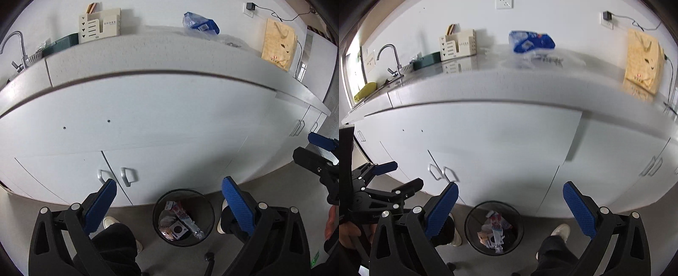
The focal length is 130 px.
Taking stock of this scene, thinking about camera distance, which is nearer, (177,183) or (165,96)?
(165,96)

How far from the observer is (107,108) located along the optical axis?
18.0cm

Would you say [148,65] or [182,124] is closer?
[148,65]

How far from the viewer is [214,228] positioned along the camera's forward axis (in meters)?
0.614

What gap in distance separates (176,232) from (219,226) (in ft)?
0.934

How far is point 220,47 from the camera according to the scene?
13.4cm

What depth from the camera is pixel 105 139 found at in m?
0.227

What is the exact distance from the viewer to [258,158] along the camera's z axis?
1.684 feet

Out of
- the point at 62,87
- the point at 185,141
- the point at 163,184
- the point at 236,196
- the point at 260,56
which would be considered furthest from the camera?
the point at 260,56

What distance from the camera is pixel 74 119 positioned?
17.7cm

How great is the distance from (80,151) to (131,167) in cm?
14.4

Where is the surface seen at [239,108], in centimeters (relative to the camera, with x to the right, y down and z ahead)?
(13.8, -5.9, 23.0)

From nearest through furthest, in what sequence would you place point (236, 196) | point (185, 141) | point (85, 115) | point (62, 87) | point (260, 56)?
point (236, 196)
point (62, 87)
point (85, 115)
point (185, 141)
point (260, 56)

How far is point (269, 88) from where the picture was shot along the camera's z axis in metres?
0.200

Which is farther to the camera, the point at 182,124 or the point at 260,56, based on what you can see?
the point at 260,56

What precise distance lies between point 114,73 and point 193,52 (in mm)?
104

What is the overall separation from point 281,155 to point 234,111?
28.93 inches

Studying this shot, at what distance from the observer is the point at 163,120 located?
0.730ft

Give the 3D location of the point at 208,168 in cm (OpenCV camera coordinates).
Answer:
(13.8, 10.7, 43.4)

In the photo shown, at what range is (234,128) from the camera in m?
0.279

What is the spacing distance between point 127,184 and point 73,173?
0.572ft

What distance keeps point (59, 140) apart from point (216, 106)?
1.026 feet

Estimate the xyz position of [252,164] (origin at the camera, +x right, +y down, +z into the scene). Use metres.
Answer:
(0.412, 0.129, 0.545)
